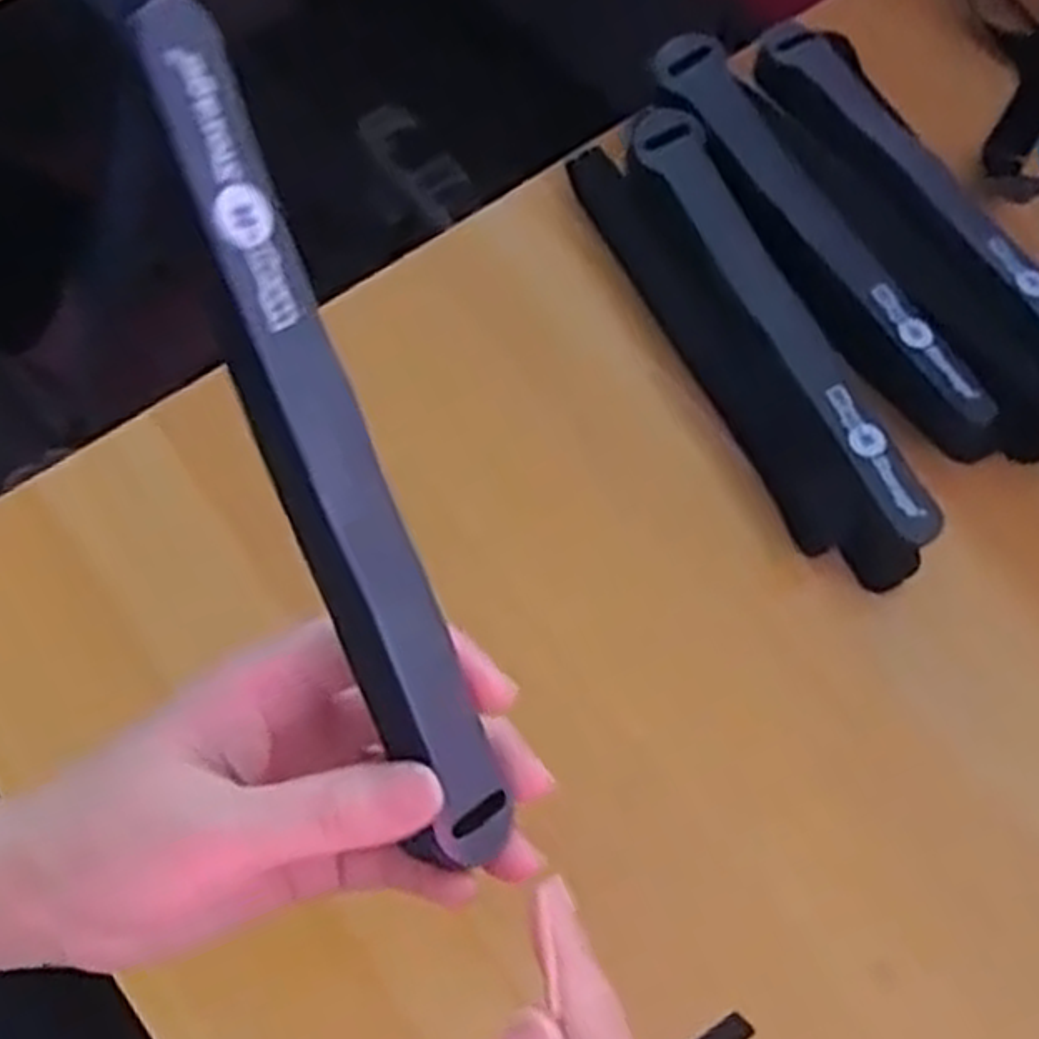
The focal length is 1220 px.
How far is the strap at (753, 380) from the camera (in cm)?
46.8
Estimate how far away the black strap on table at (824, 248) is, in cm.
47.4
